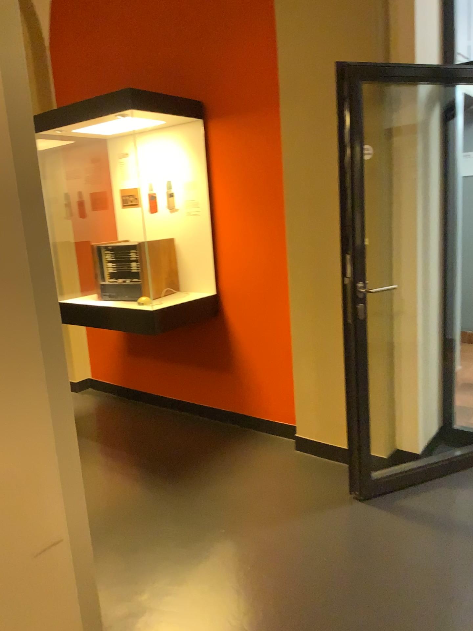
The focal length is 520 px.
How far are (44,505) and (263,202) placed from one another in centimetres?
236

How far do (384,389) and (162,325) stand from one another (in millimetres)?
1316

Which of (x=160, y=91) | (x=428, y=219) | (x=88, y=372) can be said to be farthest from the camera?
(x=88, y=372)

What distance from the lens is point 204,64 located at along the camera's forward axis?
318cm

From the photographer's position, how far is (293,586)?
2.02 meters

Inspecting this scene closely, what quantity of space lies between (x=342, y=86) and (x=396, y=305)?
43.9 inches

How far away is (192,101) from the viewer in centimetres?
320

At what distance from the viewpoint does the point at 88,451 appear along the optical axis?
3254mm

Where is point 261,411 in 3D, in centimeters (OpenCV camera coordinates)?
(17, 68, 344)

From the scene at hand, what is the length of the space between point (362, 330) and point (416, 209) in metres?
0.70

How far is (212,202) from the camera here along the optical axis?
131 inches

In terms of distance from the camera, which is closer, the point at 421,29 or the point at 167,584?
the point at 167,584

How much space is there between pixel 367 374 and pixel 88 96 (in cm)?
283

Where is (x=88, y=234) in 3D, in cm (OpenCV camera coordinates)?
(-117, -59, 416)

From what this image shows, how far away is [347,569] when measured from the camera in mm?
2086

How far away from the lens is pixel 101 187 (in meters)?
3.97

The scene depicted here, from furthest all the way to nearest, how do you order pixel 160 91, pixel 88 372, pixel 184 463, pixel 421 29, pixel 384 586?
1. pixel 88 372
2. pixel 160 91
3. pixel 184 463
4. pixel 421 29
5. pixel 384 586

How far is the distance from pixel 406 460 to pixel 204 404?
149 centimetres

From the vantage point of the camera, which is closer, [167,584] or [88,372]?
[167,584]

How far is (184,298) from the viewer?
3.21 metres

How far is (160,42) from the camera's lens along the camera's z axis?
11.0ft

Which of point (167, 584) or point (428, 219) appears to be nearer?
point (167, 584)

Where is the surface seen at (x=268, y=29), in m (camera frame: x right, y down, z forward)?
(0.18, -1.51, 2.84)
